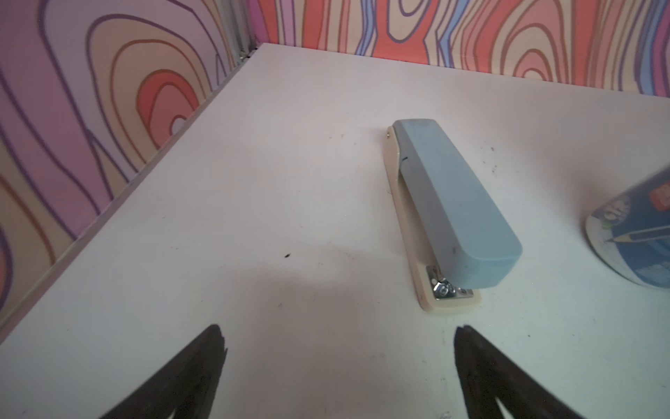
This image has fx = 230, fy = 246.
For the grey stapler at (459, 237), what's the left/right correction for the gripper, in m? right by 0.066
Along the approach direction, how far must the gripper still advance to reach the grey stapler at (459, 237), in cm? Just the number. 4.2
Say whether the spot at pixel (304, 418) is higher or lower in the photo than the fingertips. lower
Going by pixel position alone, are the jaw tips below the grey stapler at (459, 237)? yes
